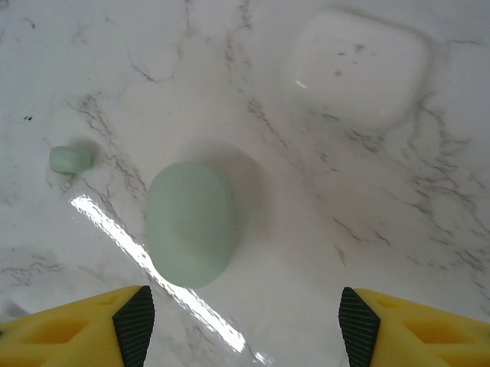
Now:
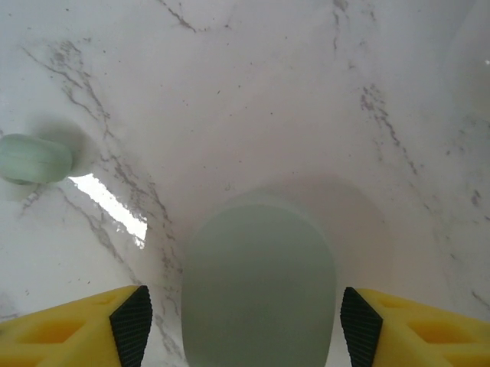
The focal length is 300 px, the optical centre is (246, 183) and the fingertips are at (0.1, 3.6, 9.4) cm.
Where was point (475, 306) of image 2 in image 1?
[337, 227]
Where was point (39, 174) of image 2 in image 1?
[72, 166]
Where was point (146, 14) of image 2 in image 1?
[130, 77]
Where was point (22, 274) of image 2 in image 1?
[61, 236]
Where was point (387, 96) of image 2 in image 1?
[262, 104]
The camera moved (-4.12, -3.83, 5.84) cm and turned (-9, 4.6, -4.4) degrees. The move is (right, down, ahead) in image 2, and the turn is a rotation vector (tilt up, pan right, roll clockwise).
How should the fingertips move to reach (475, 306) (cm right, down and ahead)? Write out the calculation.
In image 1: (337, 227)
Lens distortion: small
Corrected for the turn = (337, 227) rotated by (9, -4.6, 4.4) degrees = (309, 185)
Disparity in x = 309 − 475 = -166 px
Pixels from centre = 309 − 246 = 63 px
Depth = (focal length × move right − pixels from centre × move ahead) / disparity = (300 × (-4.12) − 63 × 5.84) / (-166) = (-1236 − 367.92) / (-166) = -1603.92 / (-166) = 9.7 cm
Right of the camera = (x − centre x) × depth / focal length = (475 − 246) × 9.7 / 300 = 7.4 cm
Down from the camera = (y − centre y) × depth / focal length = (306 − 183) × 9.7 / 300 = 4.0 cm
Offset = (right, down, depth) − fingertips = (7.4, 4.0, 9.7) − (0.1, 3.6, 9.4) = (7.3, 0.4, 0.3) cm
Is that point where the fingertips would close? no
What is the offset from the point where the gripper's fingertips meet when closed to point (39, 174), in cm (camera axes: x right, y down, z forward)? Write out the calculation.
In image 1: (72, 166)
Lens distortion: small
Corrected for the turn = (72, 166) rotated by (9, -4.6, 4.4) degrees = (37, 100)
Disparity in y = 100 − 174 = -74 px
Pixels from centre = 100 − 183 = -83 px
Depth = (focal length × move down − pixels from centre × move ahead) / disparity = (300 × (-3.83) − (-83) × 5.84) / (-74) = (-1149 − (-484.72)) / (-74) = -664.28 / (-74) = 9.0 cm
Right of the camera = (x − centre x) × depth / focal length = (39 − 246) × 9.0 / 300 = -6.2 cm
Down from the camera = (y − centre y) × depth / focal length = (174 − 183) × 9.0 / 300 = -0.3 cm
Offset = (right, down, depth) − fingertips = (-6.2, -0.3, 9.0) − (0.1, 3.6, 9.4) = (-6.3, -3.9, -0.4) cm
Is that point where the fingertips would close? no
